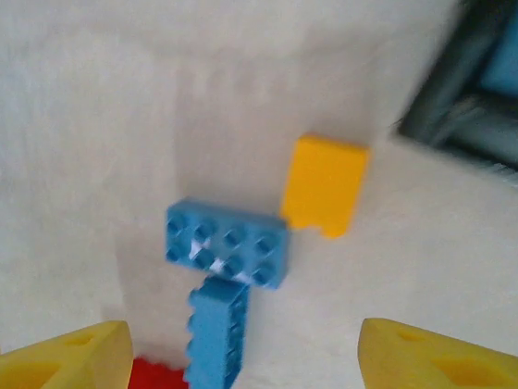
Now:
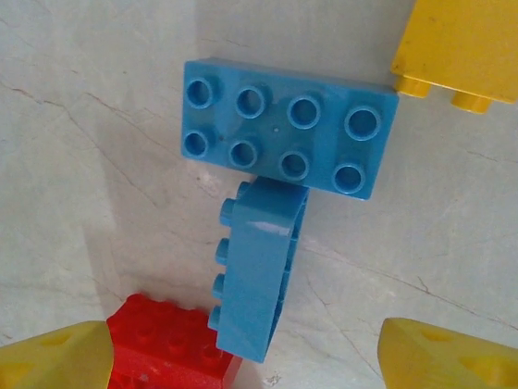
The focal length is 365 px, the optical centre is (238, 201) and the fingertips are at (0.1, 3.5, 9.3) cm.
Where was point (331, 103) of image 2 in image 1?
[248, 233]
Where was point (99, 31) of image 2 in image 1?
[118, 181]
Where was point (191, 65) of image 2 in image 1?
[170, 209]
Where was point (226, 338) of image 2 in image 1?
[195, 387]
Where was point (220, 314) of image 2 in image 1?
[191, 369]
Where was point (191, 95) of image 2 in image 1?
[170, 227]
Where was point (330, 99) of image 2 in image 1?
[247, 231]
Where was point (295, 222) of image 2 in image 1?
[234, 305]
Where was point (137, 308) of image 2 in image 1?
[138, 368]
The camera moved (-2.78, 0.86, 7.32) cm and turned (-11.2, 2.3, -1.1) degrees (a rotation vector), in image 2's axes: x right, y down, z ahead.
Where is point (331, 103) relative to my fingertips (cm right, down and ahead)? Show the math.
Match in image 1: (248, 233)
Lens distortion: small
Corrected for the turn = (248, 233) rotated by (11.2, -2.3, 1.1) degrees = (233, 161)
Shift in x = 233 - 331 = -98 px
Pixels from centre = 233 - 238 = -5 px
Depth = (focal length * move right - pixels from centre * move ahead) / shift = (365 * (-2.78) - (-5) * 7.32) / (-98) = (-1014.7 - (-36.6)) / (-98) = -978.1 / (-98) = 10.0 cm
Right of the camera = (x - centre x) * depth / focal length = (331 - 238) * 10.0 / 365 = 2.5 cm
Down from the camera = (y - centre y) * depth / focal length = (103 - 201) * 10.0 / 365 = -2.7 cm
Offset = (right, down, depth) - fingertips = (2.5, -2.7, 10.0) - (0.1, 3.5, 9.3) = (2.4, -6.2, 0.7) cm
Would the fingertips close on that exact spot? no
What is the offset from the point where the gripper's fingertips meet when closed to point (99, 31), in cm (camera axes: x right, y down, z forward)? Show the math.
Match in image 1: (118, 181)
Lens distortion: small
Corrected for the turn = (118, 181) rotated by (11.2, -2.3, 1.1) degrees = (99, 104)
Shift in y = 104 - 31 = 73 px
Pixels from centre = 104 - 201 = -97 px
Depth = (focal length * move down - pixels from centre * move ahead) / shift = (365 * 0.86 - (-97) * 7.32) / 73 = (313.9 - (-710.04)) / 73 = 1023.94 / 73 = 14.0 cm
Right of the camera = (x - centre x) * depth / focal length = (99 - 238) * 14.0 / 365 = -5.3 cm
Down from the camera = (y - centre y) * depth / focal length = (31 - 201) * 14.0 / 365 = -6.5 cm
Offset = (right, down, depth) - fingertips = (-5.3, -6.5, 14.0) - (0.1, 3.5, 9.3) = (-5.4, -10.0, 4.7) cm
Would the fingertips close on that exact spot? no
